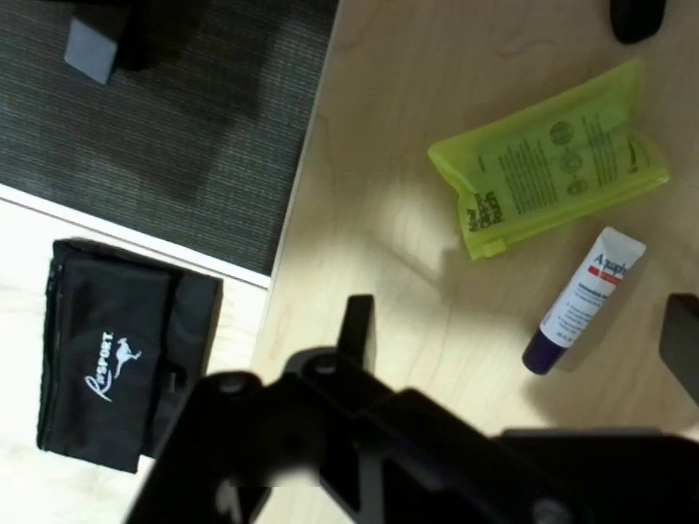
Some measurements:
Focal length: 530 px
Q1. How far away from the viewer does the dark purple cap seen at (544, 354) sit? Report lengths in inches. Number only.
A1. 10.8

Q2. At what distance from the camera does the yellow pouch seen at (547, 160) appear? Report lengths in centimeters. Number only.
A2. 23.2

